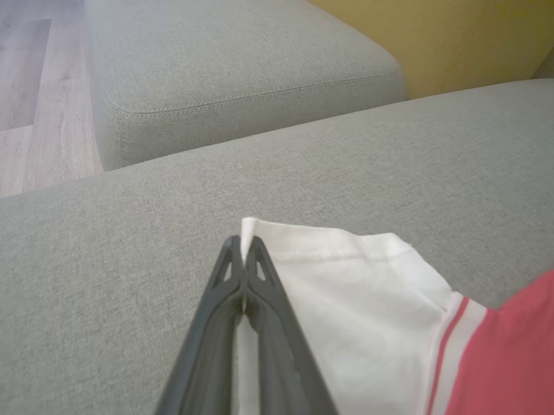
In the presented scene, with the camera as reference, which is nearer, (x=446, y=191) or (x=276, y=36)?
(x=446, y=191)

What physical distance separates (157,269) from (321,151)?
0.18 metres

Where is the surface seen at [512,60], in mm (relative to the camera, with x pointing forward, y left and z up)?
(575, -456, 286)

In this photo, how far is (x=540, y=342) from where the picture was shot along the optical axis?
166 mm

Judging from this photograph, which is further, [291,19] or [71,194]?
[291,19]

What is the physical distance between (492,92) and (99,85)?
0.58 meters

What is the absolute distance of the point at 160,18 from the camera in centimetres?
51.3

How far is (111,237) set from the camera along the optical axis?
0.19m

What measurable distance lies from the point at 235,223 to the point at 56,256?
0.413ft

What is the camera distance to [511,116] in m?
0.36

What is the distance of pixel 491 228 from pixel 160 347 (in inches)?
9.46

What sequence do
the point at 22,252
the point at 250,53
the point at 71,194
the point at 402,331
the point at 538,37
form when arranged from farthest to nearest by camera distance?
the point at 538,37, the point at 250,53, the point at 71,194, the point at 22,252, the point at 402,331

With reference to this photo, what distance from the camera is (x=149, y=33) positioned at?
46.9cm

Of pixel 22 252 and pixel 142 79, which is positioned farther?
pixel 142 79

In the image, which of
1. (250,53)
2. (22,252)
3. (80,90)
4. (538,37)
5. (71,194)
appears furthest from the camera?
(80,90)

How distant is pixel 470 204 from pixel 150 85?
40.7cm

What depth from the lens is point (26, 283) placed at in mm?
161

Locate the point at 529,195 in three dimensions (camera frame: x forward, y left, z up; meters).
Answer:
(0.253, -0.209, 0.010)

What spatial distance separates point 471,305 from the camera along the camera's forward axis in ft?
0.56

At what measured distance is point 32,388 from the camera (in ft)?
0.42

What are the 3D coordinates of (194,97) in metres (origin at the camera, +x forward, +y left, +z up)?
(0.395, 0.119, 0.161)

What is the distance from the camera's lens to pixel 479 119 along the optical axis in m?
0.34

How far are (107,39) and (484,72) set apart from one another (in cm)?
71.7
